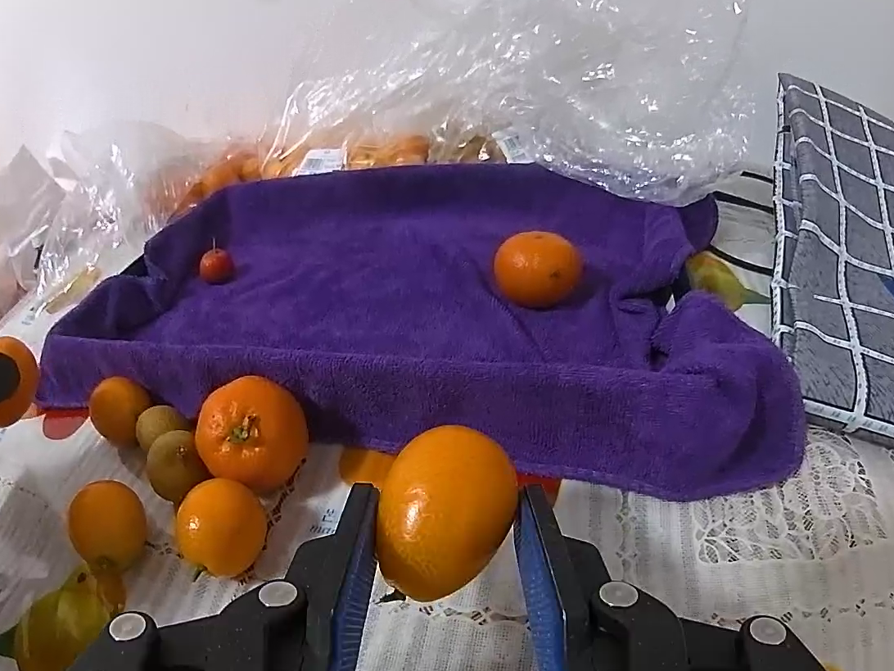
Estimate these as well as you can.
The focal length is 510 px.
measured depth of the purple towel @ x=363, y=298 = 27 centimeters
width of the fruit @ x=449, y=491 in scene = 3 centimeters
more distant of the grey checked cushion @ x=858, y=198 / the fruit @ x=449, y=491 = the grey checked cushion
